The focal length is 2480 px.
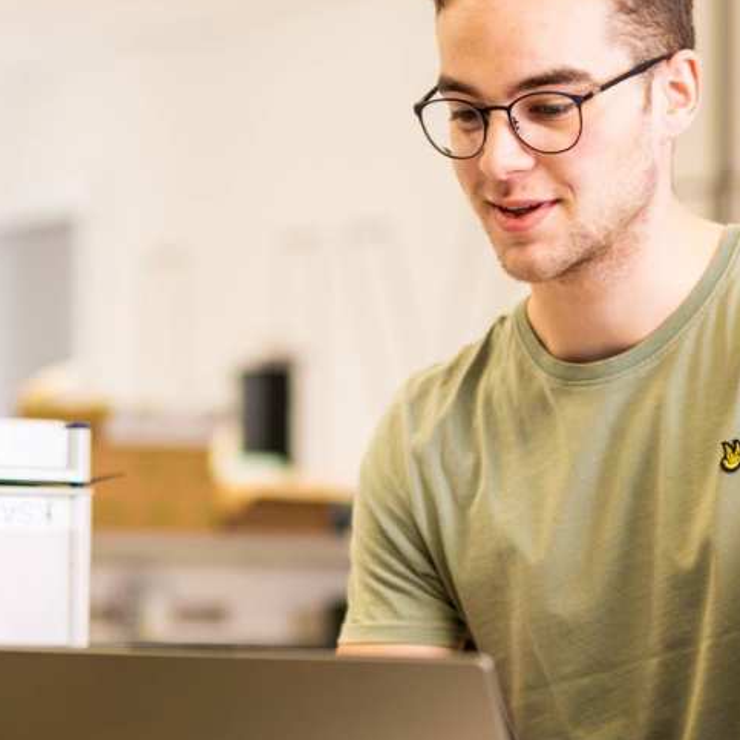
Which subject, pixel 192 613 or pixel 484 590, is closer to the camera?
pixel 484 590

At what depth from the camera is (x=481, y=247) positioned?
6.59m

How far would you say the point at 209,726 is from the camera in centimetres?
128

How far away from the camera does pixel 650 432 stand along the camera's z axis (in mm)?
1852

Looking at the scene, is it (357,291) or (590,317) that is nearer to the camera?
(590,317)

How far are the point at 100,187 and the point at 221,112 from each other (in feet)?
2.18

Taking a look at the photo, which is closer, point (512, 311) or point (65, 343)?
point (512, 311)

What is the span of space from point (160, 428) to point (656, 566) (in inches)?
180

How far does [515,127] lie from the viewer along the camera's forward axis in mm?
1771

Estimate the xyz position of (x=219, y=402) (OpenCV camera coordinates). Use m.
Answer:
(-0.46, 0.10, 7.59)

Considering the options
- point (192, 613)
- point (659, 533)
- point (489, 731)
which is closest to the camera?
point (489, 731)

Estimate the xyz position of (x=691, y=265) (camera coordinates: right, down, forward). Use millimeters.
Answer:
(240, -77, 1877)

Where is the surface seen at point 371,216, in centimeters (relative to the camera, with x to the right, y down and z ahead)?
(0, -43, 703)

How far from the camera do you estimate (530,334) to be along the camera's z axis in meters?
1.95

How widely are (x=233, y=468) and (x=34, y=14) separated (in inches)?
71.0

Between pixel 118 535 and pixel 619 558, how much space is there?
14.6 feet

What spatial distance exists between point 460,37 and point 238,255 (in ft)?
19.0

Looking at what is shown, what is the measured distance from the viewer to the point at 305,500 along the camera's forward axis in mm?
6331

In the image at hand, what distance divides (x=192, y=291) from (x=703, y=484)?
597cm

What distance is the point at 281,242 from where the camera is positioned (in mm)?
7393

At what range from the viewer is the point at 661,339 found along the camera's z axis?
186cm

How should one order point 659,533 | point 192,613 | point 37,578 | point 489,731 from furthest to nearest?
point 192,613 > point 37,578 > point 659,533 > point 489,731

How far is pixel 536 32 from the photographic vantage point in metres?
1.77
